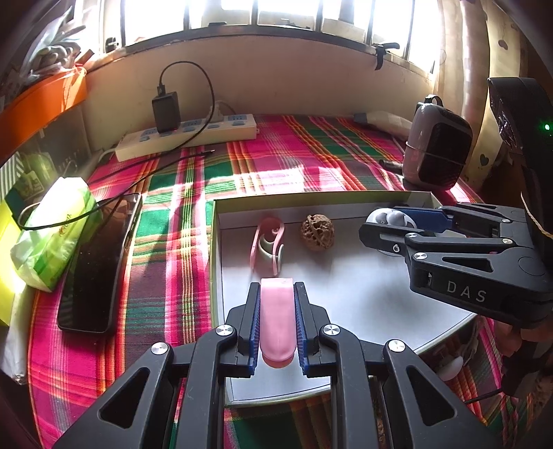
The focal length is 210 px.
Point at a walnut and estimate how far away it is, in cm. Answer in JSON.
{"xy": [317, 229], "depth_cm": 16.3}
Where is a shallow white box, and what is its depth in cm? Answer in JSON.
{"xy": [362, 286], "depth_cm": 15.7}
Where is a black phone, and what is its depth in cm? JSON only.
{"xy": [112, 244], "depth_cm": 15.8}
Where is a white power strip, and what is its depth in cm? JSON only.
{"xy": [241, 126], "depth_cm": 30.7}
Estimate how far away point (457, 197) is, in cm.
27.4
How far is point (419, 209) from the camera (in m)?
0.146
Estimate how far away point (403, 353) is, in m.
0.058
